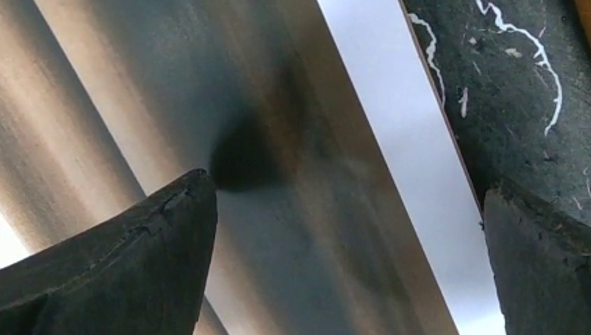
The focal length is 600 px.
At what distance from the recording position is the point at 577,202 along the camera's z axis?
144 mm

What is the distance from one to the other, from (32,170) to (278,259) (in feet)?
0.23

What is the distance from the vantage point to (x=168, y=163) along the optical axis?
0.522 ft

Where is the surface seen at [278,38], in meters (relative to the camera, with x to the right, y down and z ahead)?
(-0.004, -0.030, 0.138)

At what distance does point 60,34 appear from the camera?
150 mm

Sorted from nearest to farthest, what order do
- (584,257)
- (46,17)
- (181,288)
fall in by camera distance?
(584,257) < (181,288) < (46,17)

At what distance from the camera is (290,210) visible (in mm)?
158

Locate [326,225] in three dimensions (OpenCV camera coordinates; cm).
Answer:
(0.9, 1.5, 15.8)

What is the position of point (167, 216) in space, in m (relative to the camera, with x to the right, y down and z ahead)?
(-0.024, 0.009, 0.118)

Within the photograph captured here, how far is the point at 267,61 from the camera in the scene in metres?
0.14

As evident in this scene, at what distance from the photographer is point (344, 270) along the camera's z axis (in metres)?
0.16

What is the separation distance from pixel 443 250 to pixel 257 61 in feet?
0.22

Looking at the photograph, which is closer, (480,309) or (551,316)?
(551,316)

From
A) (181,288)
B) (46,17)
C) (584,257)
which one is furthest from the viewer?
(46,17)

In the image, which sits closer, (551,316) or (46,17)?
(551,316)

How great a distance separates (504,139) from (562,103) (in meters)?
0.02

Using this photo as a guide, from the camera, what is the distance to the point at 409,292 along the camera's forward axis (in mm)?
161

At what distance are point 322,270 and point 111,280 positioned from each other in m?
0.08

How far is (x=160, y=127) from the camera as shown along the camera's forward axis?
155mm

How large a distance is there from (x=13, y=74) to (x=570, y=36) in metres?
0.14

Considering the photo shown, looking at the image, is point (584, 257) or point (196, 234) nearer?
point (584, 257)

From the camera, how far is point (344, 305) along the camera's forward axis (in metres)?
0.17

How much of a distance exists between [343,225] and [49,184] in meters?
0.08
